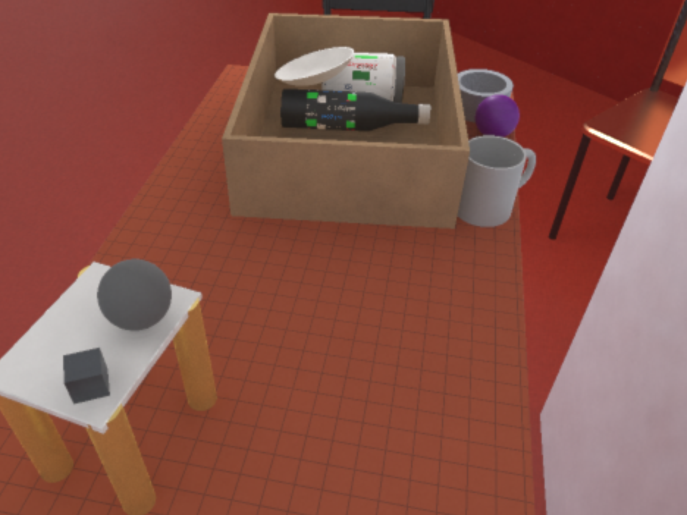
What's the distance to the bowl at pixel (316, 66) from the camera position? (Unit: centimeters)

100.2

What's the distance to the mug at pixel (493, 184) from the camera position? (Unit: centimeters)

78.8

What's the distance to the bottle at pixel (345, 110) from the camera position? (Unit: centimeters)

95.9

What's the distance to the spot at (194, 380) from the camera position? (Unit: centimeters)

57.3

What's the distance to the ball at pixel (134, 295) from the camera position? (Unit: centimeters)

45.7

What's the distance to the spot at (225, 369) from the camera position? (Unit: centimeters)

64.5

camera to the spot at (336, 78) distance pls
(Unit: centimeters)

99.9

